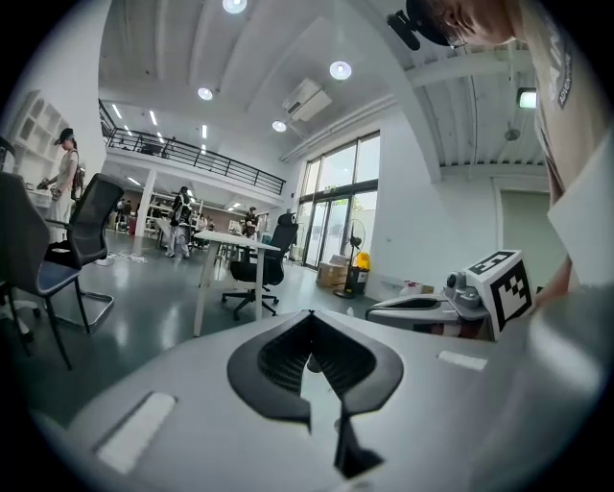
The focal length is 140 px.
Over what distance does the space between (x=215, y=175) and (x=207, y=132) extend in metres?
2.21

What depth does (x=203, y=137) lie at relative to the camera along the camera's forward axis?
4.40m

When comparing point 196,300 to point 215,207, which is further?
point 215,207

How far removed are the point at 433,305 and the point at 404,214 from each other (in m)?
2.95

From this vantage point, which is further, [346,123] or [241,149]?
[241,149]

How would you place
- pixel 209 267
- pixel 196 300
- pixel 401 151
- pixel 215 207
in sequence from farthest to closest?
1. pixel 215 207
2. pixel 401 151
3. pixel 196 300
4. pixel 209 267

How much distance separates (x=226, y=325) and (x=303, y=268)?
3.77 metres

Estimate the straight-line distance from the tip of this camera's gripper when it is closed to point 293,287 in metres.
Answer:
2.52

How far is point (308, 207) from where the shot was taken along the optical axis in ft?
16.96

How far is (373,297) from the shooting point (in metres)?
2.58

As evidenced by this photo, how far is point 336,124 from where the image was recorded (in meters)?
3.64

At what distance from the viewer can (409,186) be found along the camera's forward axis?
2414 mm

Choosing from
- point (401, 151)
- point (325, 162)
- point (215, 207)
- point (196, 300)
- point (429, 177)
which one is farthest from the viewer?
point (215, 207)

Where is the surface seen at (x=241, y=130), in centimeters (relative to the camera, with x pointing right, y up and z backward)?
(-272.9, 468.5, -469.5)

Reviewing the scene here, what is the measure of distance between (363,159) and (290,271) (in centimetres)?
379.1

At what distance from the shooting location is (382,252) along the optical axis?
8.943 ft

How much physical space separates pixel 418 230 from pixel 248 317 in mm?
2900

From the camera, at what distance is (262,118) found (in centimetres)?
449.0

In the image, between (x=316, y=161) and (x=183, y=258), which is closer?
(x=183, y=258)

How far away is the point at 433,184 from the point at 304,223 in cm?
397.2

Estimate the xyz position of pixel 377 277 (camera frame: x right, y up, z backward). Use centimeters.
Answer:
(134.0, -62.6, -261.2)

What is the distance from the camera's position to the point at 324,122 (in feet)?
14.23

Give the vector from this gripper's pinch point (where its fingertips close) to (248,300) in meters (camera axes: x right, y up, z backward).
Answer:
(-0.611, -0.511, -1.253)

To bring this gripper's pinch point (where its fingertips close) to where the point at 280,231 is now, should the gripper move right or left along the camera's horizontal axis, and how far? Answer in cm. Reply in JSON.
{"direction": "left", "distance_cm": 33.2}

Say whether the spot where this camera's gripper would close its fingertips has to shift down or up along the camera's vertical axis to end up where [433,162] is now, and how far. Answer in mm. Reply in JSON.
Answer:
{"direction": "up", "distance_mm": 1279}

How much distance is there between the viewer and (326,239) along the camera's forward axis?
4.36 m

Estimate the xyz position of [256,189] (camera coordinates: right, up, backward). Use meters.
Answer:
(-2.046, 2.190, -5.374)
